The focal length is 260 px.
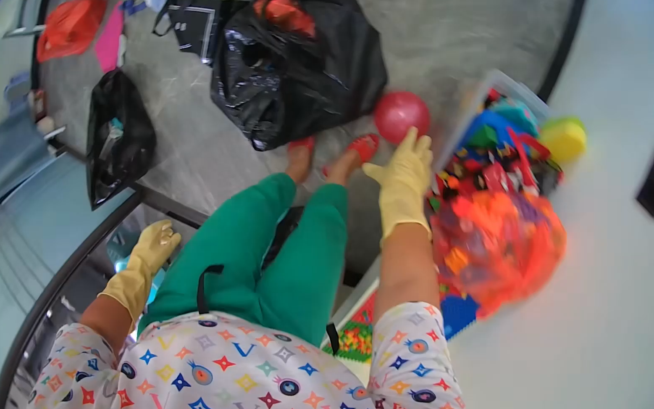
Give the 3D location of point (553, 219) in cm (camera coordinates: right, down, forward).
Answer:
(48.1, 2.5, 38.8)

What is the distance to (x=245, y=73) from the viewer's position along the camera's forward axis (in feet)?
2.06

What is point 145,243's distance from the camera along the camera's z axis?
41.7 cm

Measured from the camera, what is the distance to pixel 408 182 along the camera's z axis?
46.7 cm

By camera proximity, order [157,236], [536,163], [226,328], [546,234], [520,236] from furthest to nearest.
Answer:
[536,163], [157,236], [520,236], [546,234], [226,328]

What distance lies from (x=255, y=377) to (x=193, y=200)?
47.42 inches

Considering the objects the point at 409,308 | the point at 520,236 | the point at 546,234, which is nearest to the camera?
the point at 409,308

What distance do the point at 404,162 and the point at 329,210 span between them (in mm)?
269

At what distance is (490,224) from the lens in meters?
0.43

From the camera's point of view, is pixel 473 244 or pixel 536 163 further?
pixel 536 163

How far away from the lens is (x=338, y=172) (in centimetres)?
86.9

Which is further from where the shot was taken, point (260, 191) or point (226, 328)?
point (260, 191)

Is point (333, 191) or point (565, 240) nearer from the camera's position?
point (565, 240)

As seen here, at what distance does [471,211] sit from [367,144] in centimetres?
50.4

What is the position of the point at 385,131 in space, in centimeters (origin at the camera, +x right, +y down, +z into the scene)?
(17.7, -22.6, 75.6)

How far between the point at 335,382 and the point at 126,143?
1.17 meters

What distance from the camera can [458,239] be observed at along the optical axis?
1.586ft

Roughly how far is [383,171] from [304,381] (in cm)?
41.9

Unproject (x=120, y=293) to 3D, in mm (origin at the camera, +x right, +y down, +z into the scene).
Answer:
(-329, 136, 292)

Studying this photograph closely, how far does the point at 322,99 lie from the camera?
70.4cm

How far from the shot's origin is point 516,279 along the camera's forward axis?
43.2 centimetres

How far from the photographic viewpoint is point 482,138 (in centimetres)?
55.6

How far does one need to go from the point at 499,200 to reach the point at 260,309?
51.9 centimetres
